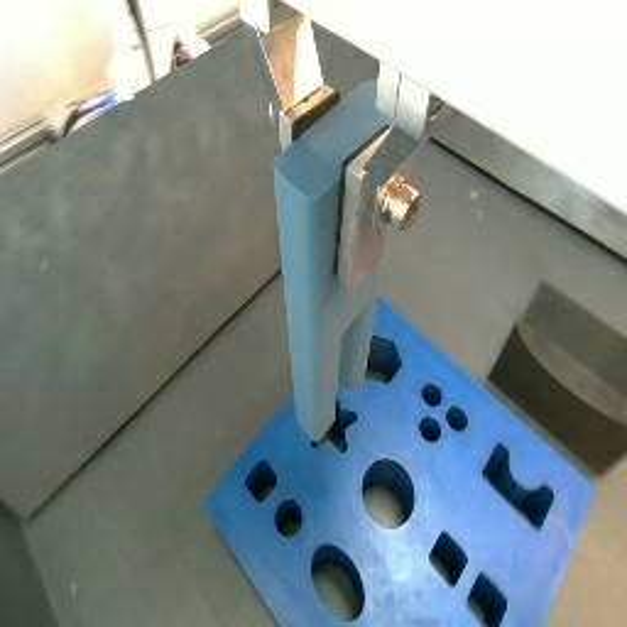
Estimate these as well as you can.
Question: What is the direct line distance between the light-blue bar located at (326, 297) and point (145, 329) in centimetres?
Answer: 31 cm

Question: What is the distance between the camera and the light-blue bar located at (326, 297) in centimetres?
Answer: 15 cm

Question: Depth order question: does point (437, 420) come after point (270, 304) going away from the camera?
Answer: no

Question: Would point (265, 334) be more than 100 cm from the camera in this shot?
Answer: no

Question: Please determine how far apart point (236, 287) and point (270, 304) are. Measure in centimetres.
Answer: 4 cm

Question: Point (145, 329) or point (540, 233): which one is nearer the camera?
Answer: point (145, 329)

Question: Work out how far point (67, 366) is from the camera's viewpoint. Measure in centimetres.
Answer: 37 cm

